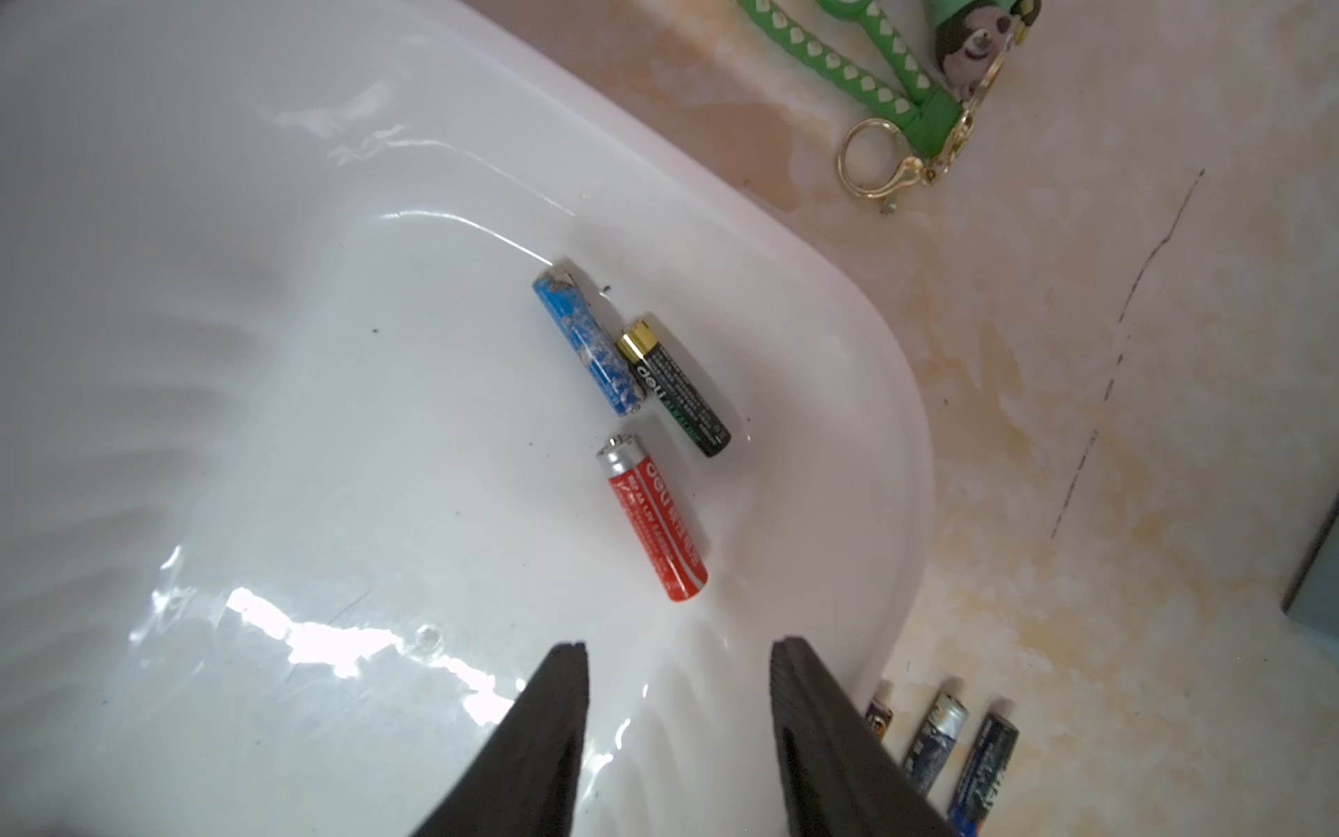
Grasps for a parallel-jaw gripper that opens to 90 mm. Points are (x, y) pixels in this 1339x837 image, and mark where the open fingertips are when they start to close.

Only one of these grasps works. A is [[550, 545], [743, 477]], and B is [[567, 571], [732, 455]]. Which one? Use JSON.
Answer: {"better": "A", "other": "blocked"}

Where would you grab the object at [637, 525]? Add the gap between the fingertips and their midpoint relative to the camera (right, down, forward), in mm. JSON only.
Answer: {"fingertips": [[598, 543], [702, 479]], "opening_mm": 36, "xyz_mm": [-7, 28, 143]}

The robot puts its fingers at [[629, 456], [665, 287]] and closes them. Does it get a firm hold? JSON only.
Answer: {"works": false, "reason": "blocked"}

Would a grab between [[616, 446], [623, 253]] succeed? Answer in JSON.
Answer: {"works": false, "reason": "blocked"}

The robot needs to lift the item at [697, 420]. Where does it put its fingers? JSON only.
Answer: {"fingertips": [[514, 262], [729, 463]]}

